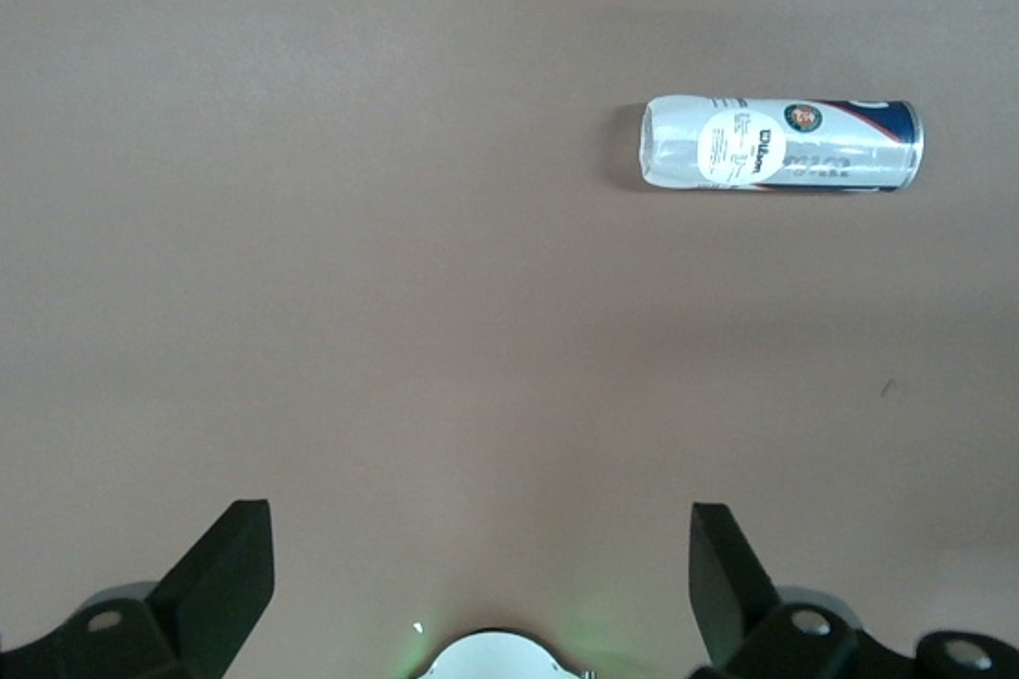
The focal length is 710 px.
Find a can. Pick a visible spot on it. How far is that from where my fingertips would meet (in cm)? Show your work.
Where the fingertips would meet: at (480, 544), depth ~ 16.4 cm
Can: at (700, 140), depth ~ 54.8 cm
Ahead = object depth - fingertip depth = 54.8 - 16.4 = 38.4 cm
Right of the fingertips ~ 14.5 cm
Down from the fingertips ~ -16.7 cm
Straight-line distance = sqrt(ahead**2 + right**2 + down**2) = sqrt(38.4**2 + 14.5**2 + (-16.7)**2) = 44.3 cm
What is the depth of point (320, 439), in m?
0.683
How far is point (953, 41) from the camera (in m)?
0.607
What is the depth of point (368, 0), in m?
0.600
